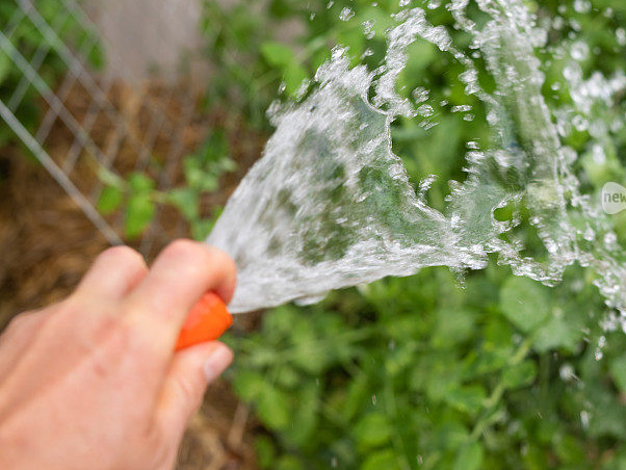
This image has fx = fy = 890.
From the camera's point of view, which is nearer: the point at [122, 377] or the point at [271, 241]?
The point at [122, 377]

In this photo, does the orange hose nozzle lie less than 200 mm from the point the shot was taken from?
No

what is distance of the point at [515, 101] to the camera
422 mm

